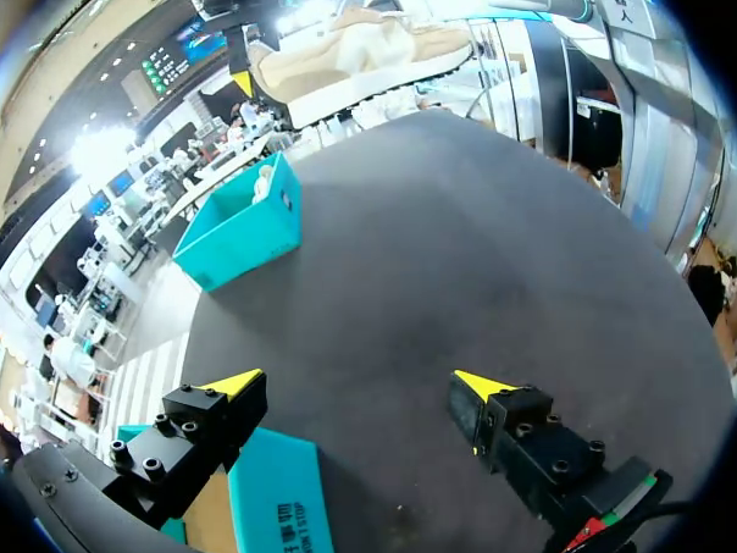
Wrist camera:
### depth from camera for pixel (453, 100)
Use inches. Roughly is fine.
127

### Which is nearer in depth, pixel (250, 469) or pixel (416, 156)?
pixel (250, 469)

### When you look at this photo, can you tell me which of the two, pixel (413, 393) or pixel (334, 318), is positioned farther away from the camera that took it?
pixel (334, 318)

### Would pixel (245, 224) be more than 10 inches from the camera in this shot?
Yes

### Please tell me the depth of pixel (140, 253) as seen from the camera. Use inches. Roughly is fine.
163

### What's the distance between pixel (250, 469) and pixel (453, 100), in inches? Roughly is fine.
177

